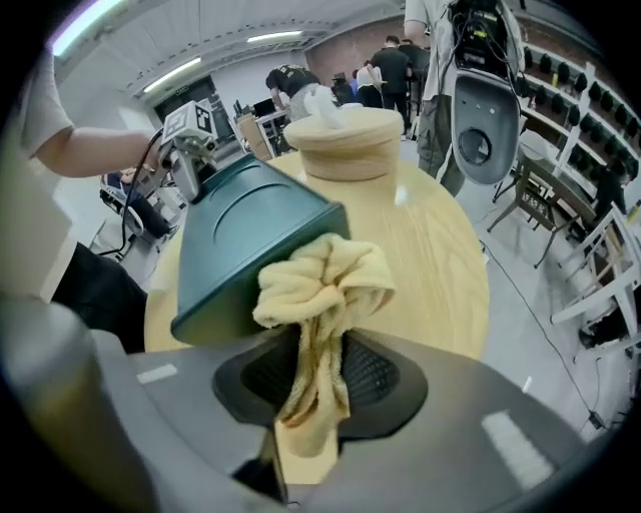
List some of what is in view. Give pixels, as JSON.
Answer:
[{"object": "pale yellow cloth", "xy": [322, 285]}]

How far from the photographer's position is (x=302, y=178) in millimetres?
286

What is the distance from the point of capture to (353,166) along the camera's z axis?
8.78 inches
